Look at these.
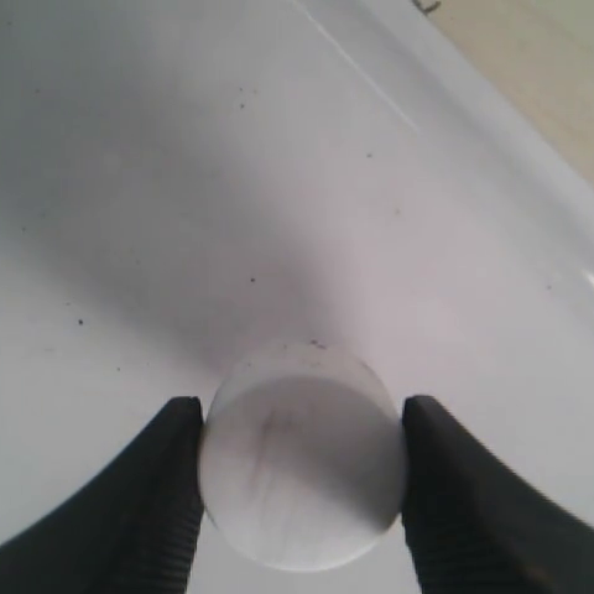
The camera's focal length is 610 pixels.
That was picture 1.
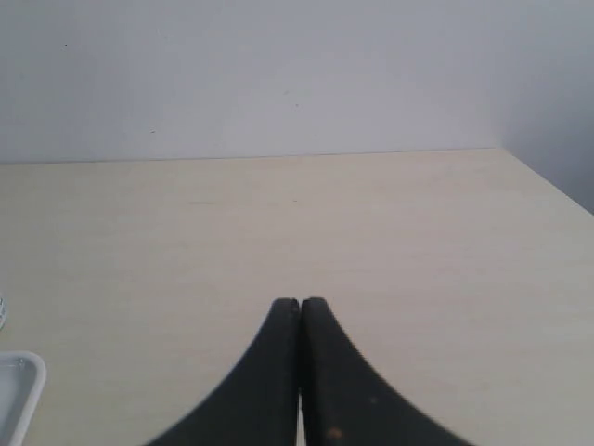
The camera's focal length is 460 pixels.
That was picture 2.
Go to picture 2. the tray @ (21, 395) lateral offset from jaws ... Left by 19 cm.
